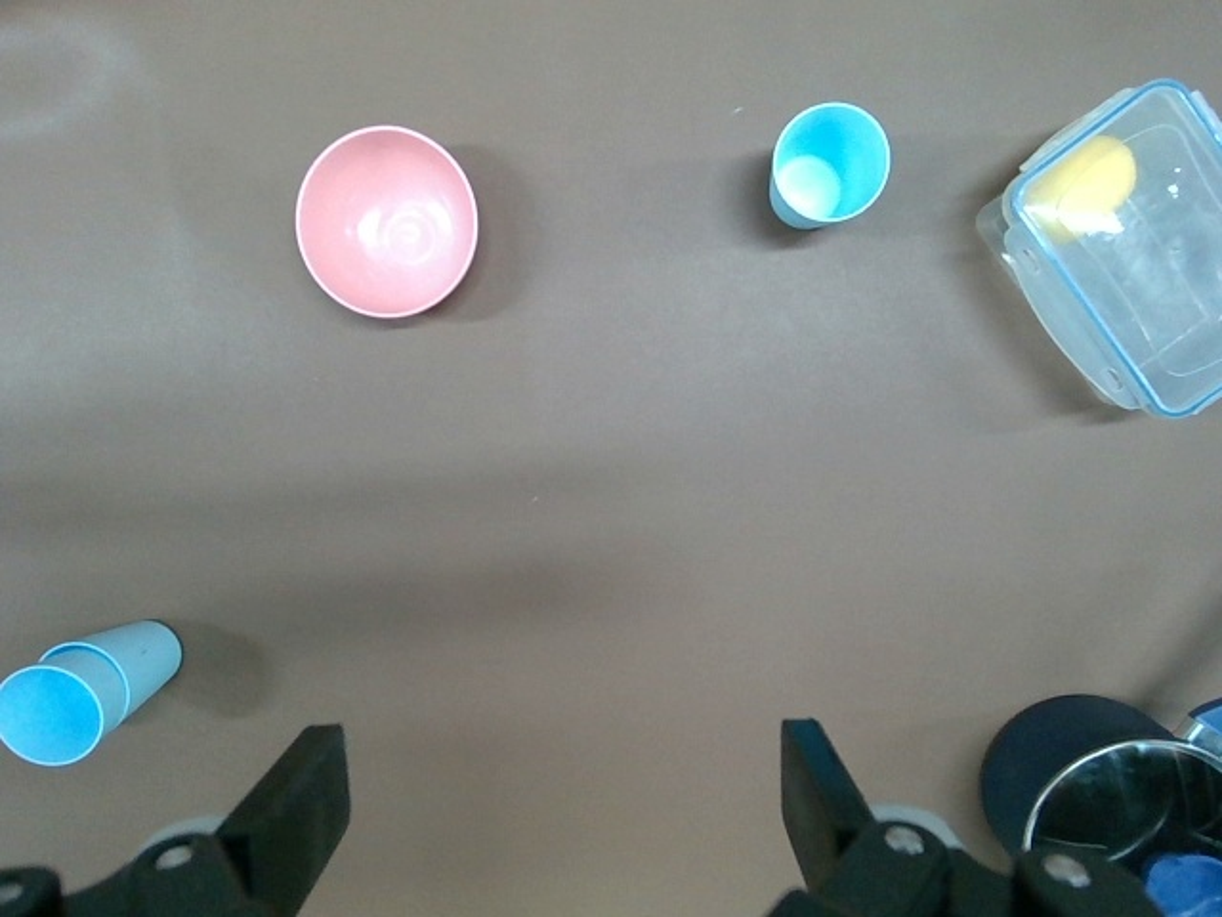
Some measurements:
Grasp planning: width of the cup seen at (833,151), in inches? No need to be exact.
3

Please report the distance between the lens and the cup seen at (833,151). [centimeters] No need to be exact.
54

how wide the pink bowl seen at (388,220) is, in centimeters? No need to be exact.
13

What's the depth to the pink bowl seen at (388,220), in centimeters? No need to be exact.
57

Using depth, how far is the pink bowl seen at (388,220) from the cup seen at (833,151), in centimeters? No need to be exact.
34

